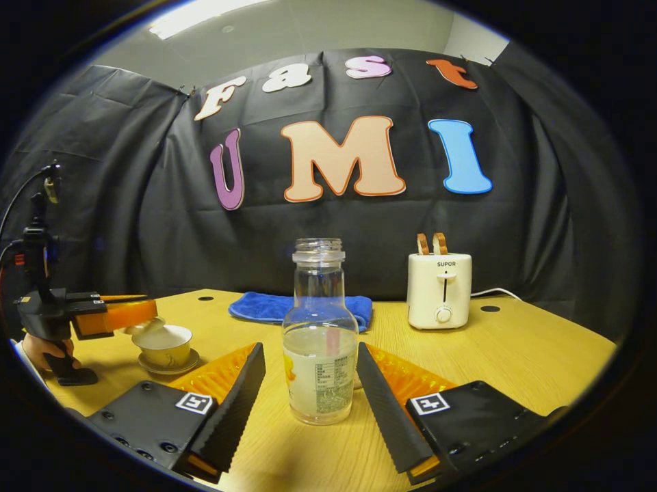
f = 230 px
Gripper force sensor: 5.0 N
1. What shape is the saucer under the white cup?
The saucer is round.
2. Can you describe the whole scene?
A light wooden table stands in front of black curtains decorated with large colorful letters. On the table are a clear bottle with a label, a blue cloth, a white toaster with two slices sticking out, and a white cup on a saucer. Black and orange gripper jaws reach in from the bottom, and a similar gripper is held by a hand on the left.
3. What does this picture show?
It shows a clear bottle between two gripper jaws on a wooden table, with a white toaster, a blue cloth and a cup on a saucer nearby.
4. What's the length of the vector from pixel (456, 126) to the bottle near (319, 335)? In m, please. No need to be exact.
Looks like 0.76 m.
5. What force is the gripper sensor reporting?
5.0 N
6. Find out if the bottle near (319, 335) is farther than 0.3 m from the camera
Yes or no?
No.
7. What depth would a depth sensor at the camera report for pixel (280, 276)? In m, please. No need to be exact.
Its depth is about 0.70 m.
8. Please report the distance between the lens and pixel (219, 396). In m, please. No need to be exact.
It's about 0.07 m away.
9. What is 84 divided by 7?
It is 12.
